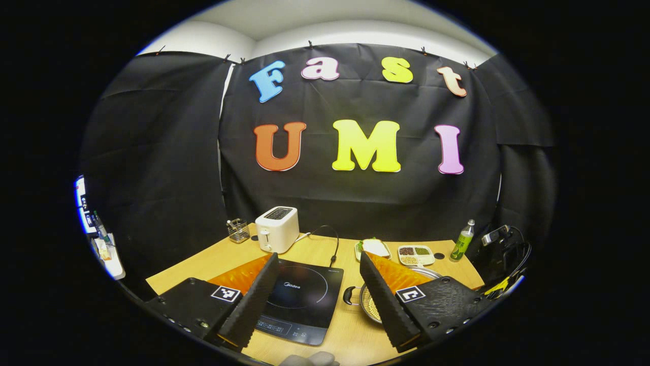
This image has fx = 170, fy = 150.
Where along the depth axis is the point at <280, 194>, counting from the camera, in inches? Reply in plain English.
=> The point at <280, 194> appears at a camera distance of 32.8 inches.
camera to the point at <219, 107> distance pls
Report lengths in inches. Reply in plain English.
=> In this image, the depth of the point at <219, 107> is roughly 29.9 inches.
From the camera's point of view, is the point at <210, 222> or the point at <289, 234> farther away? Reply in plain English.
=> Between the point at <289, 234> and the point at <210, 222>, the one lying at greater depth is the point at <210, 222>.
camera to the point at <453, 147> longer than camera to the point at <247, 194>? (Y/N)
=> N.
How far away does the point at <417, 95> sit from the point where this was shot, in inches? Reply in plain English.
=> Seen from the camera, the point at <417, 95> lies at a depth of 25.8 inches.
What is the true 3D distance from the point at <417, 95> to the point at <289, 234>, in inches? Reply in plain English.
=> The segment joining the point at <417, 95> and the point at <289, 234> has a length of 40.6 inches.
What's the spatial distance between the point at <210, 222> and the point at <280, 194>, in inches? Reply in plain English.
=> distance from the point at <210, 222> to the point at <280, 194> is roughly 19.4 inches
